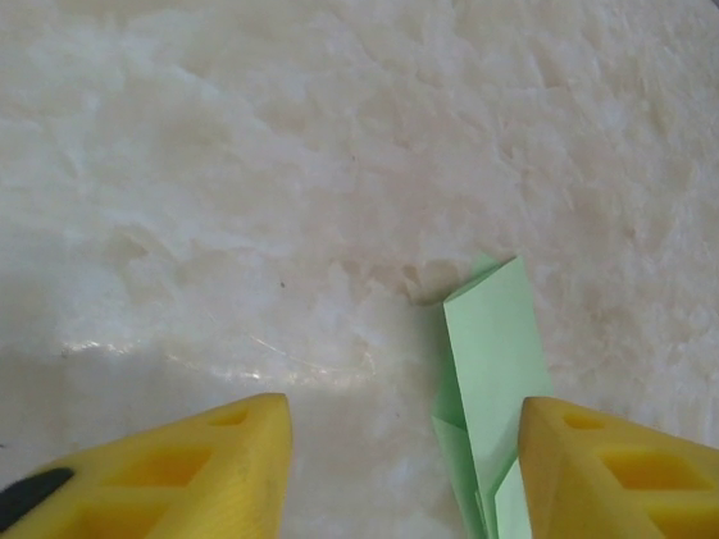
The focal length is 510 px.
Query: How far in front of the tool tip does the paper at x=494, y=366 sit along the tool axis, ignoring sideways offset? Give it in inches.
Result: 6.0
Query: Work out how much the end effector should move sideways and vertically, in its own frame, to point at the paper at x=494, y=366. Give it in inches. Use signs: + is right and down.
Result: 2.0, 4.6
